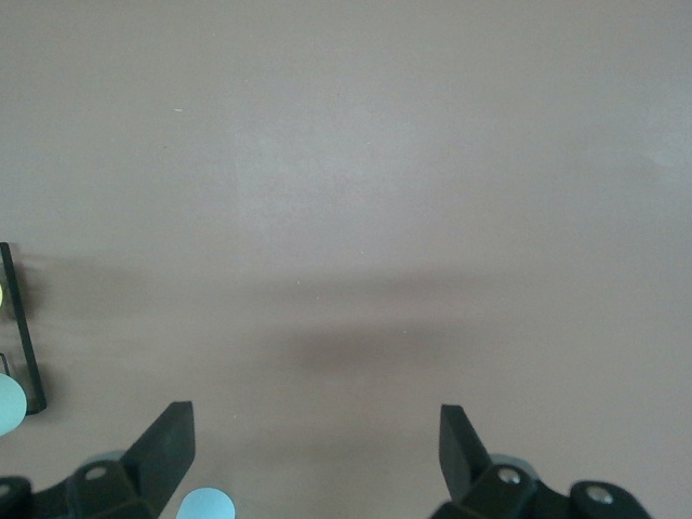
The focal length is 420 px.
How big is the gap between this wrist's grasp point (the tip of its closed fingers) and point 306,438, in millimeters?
446

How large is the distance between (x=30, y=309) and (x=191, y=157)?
0.956ft

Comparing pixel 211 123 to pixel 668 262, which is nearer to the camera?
pixel 211 123

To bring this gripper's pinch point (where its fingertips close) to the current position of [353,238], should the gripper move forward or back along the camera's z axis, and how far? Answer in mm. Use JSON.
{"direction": "forward", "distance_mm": 376}

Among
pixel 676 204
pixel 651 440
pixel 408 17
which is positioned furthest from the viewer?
pixel 651 440

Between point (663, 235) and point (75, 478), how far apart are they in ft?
2.19

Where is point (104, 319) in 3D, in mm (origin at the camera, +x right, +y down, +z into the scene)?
(-319, 76, 543)

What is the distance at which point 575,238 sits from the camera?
0.55 meters

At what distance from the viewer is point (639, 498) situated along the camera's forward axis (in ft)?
1.93

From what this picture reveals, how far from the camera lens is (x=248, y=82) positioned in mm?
515

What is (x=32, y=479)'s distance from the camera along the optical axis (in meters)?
0.56

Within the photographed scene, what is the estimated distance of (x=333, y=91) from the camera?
0.52 meters

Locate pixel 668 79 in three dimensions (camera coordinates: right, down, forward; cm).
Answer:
(40.7, -23.1, 52.8)

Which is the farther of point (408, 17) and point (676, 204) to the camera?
point (676, 204)

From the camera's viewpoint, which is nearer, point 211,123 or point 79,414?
point 211,123

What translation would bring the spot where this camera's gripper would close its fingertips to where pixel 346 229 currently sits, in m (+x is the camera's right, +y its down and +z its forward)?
(0.008, -0.100, 0.374)

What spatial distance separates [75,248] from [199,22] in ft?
1.06

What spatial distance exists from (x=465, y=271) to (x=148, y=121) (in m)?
0.44

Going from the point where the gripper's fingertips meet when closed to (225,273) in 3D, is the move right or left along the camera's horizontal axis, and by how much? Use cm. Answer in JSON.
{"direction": "left", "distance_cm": 14.8}

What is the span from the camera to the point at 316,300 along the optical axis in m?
0.55

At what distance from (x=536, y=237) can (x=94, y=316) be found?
58.7 cm

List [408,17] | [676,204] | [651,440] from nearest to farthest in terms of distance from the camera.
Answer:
[408,17] < [676,204] < [651,440]

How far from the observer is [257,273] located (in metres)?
0.54

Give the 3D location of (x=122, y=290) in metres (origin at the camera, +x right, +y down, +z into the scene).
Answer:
(-0.293, 0.038, 0.539)

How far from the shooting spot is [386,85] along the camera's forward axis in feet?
1.70

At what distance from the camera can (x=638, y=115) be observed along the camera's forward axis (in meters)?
0.53

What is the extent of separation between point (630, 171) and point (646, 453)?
0.39 meters
